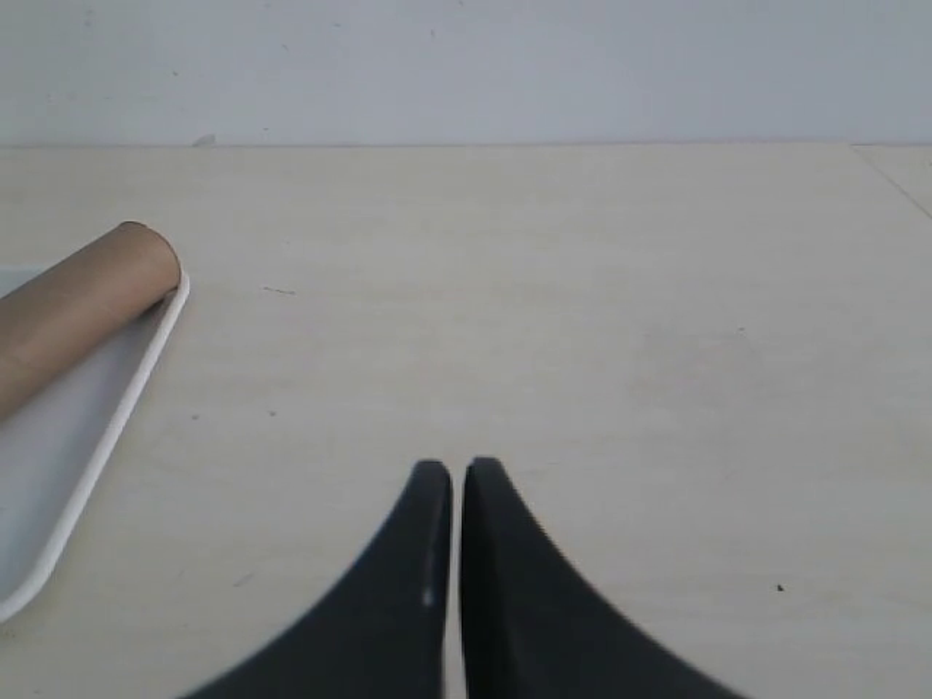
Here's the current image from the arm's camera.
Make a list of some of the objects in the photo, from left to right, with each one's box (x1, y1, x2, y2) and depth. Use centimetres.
1. brown cardboard tube: [0, 223, 181, 419], 38.5 cm
2. white plastic tray: [0, 268, 189, 623], 36.0 cm

